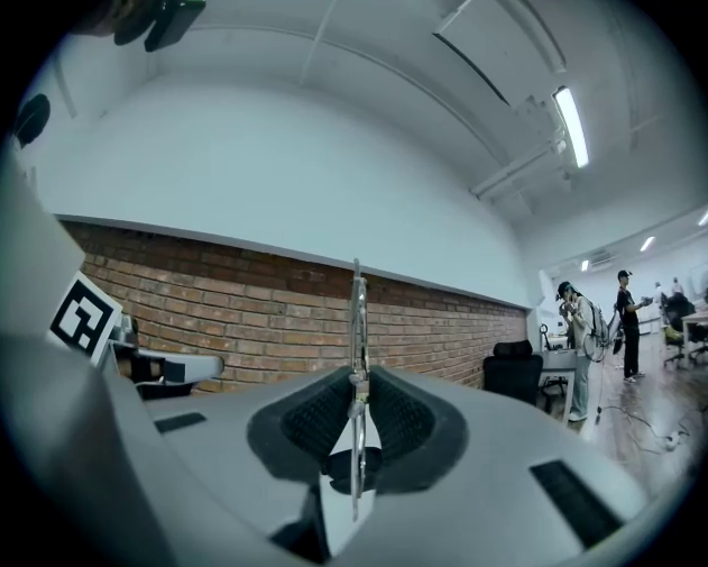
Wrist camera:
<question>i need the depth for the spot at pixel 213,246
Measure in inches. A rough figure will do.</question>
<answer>25 in</answer>
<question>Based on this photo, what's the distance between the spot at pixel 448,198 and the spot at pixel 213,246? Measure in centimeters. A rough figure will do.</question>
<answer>178 cm</answer>
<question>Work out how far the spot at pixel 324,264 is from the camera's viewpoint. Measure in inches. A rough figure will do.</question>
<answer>34 in</answer>
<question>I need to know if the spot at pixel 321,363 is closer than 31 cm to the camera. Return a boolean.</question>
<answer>false</answer>
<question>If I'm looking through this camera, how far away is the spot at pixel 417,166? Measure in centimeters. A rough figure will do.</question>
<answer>125 cm</answer>
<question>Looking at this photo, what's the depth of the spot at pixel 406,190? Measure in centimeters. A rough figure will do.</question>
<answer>107 cm</answer>
